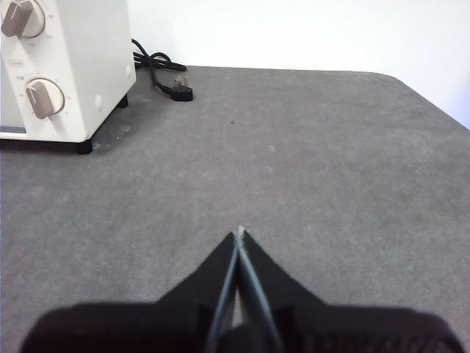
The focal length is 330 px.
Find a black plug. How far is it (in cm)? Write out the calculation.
Location: (181, 92)
Endpoints: (171, 88), (192, 88)
Span in the image = 192 − 171 = 21 px
True span ≈ 3.4 cm
Depth = focal length × true span / span in the image = 330 × 3.4 / 21 = 53.4 cm
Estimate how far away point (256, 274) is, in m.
0.094
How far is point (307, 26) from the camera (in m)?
0.698
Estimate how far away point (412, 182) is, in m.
0.389
